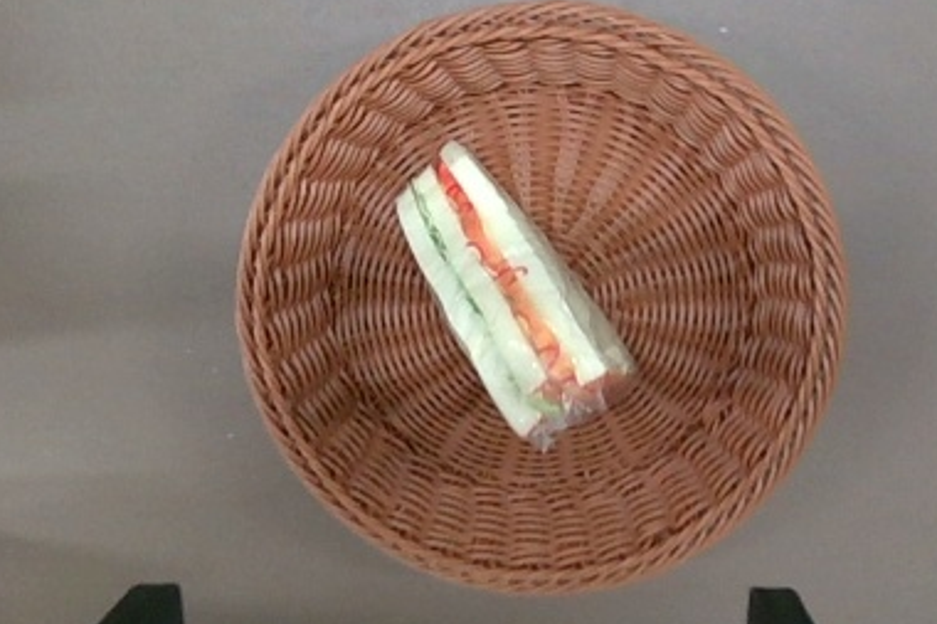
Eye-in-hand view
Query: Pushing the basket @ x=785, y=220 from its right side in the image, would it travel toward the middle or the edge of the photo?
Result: the middle
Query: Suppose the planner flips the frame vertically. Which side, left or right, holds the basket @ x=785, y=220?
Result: right
